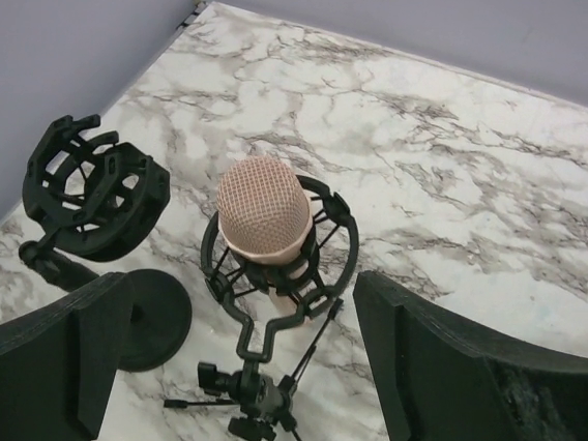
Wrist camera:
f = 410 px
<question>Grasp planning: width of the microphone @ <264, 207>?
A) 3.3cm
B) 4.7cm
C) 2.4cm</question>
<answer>B)</answer>
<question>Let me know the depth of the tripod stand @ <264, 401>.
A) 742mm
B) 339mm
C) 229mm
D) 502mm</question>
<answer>C)</answer>
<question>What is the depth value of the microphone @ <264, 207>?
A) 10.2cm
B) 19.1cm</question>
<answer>B)</answer>
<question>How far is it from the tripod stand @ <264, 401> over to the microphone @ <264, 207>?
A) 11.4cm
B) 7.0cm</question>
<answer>A)</answer>
